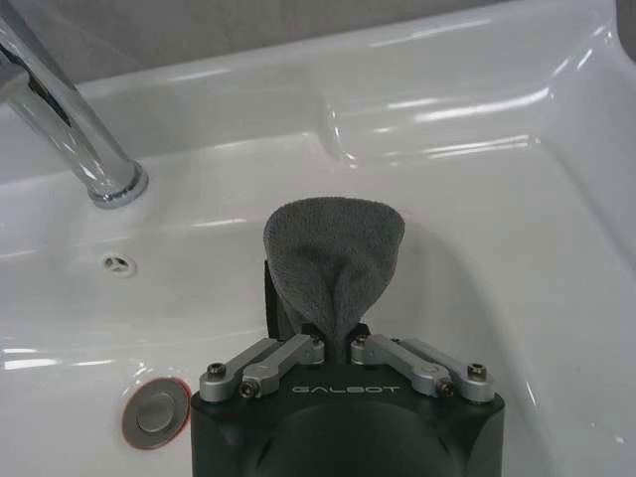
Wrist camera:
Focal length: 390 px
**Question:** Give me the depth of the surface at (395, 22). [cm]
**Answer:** 29.8cm

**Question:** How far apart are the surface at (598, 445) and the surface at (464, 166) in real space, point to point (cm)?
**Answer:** 18.3cm

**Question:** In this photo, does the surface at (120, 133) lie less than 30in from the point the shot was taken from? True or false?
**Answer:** true

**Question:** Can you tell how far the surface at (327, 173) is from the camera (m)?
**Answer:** 0.308m

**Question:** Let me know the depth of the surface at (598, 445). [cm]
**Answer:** 16.8cm

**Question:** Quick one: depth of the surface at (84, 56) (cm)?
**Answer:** 30.6cm

